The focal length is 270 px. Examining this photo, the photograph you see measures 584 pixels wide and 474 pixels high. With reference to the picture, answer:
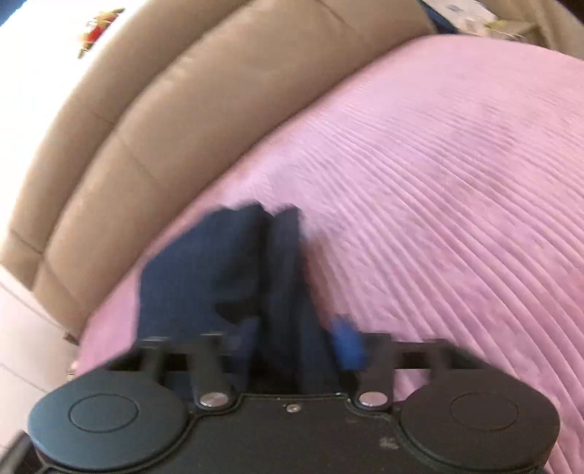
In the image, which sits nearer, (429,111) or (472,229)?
(472,229)

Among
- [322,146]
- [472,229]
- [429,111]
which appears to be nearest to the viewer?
[472,229]

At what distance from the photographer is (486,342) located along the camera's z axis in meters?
0.15

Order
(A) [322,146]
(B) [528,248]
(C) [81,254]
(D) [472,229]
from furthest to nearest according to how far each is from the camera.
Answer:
(C) [81,254] → (A) [322,146] → (D) [472,229] → (B) [528,248]

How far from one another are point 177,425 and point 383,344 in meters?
0.07

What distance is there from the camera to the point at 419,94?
1.244 feet

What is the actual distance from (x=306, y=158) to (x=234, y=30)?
1.637ft

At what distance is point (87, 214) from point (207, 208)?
50.0cm

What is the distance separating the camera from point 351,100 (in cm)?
51.1

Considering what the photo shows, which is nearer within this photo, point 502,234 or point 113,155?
point 502,234

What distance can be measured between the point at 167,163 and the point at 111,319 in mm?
511

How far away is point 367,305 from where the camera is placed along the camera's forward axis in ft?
0.77

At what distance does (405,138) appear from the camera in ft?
1.10

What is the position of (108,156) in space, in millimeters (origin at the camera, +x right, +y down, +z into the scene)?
(-582, -311, 654)

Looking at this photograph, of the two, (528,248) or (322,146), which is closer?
(528,248)

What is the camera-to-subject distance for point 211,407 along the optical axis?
5.4 cm

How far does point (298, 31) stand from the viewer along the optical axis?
56.4cm

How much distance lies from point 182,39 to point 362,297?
81.7 centimetres

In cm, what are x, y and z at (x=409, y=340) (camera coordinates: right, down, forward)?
(8.9, 6.6, 19.3)

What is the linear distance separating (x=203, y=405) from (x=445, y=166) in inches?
12.51

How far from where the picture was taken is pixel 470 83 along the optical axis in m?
0.31

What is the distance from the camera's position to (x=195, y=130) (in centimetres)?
65.6

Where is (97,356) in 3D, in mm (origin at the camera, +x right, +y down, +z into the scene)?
(-624, 311, 643)
